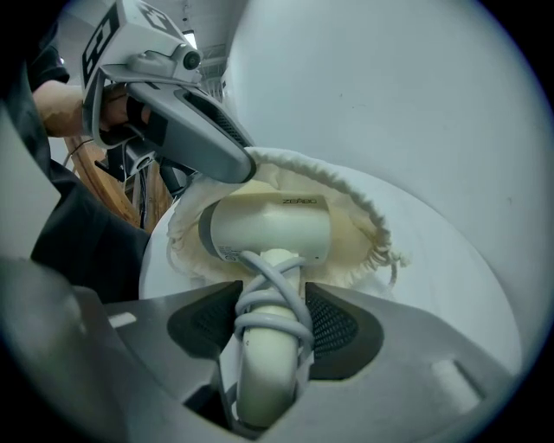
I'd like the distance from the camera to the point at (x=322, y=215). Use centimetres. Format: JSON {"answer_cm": 9.8}
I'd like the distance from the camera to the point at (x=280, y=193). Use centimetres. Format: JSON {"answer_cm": 10.8}
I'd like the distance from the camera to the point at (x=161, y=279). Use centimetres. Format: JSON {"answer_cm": 14.8}
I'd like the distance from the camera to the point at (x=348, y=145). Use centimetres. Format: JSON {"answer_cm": 37.2}
